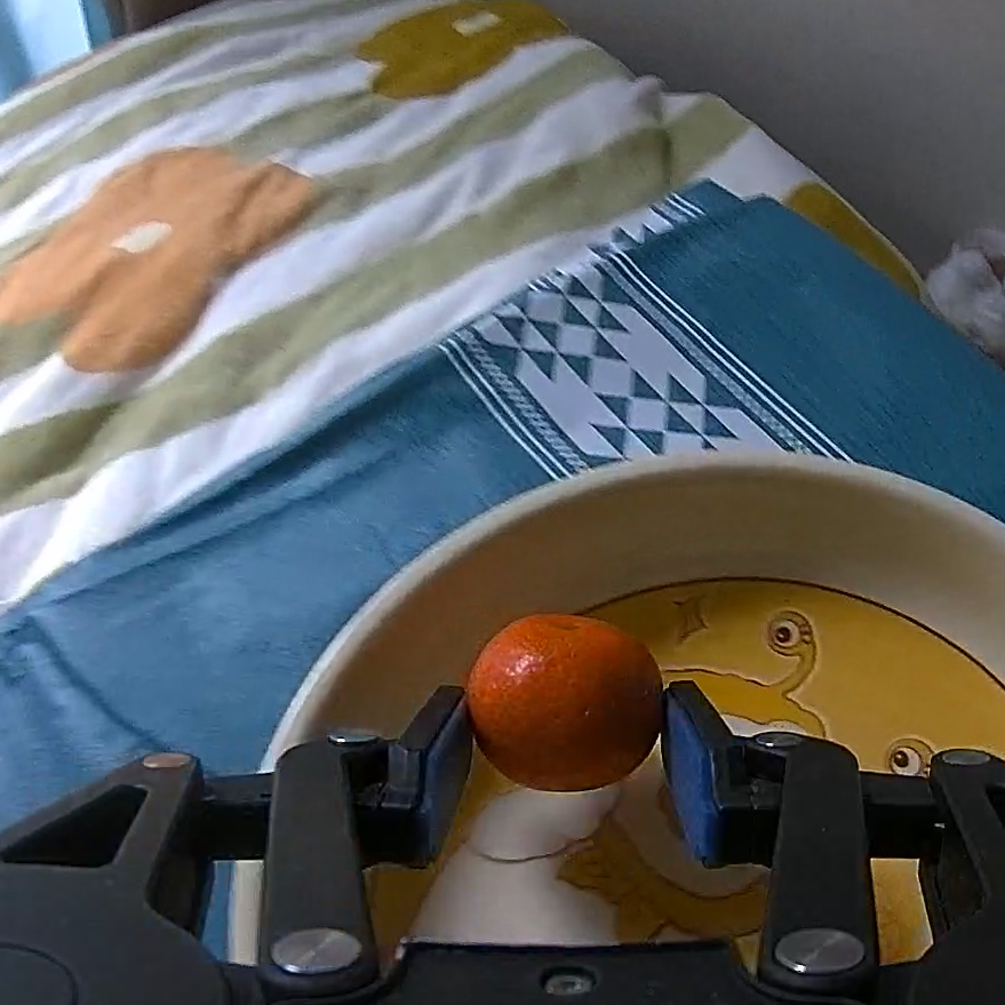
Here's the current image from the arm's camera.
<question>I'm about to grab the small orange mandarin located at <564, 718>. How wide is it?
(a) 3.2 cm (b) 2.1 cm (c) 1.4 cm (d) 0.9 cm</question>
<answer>(a)</answer>
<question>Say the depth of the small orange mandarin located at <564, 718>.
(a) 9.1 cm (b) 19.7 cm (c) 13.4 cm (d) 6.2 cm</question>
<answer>(c)</answer>
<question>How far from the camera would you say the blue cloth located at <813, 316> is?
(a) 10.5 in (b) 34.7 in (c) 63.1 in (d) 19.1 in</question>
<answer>(a)</answer>
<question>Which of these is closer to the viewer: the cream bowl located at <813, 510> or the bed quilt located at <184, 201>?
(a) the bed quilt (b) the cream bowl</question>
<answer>(b)</answer>
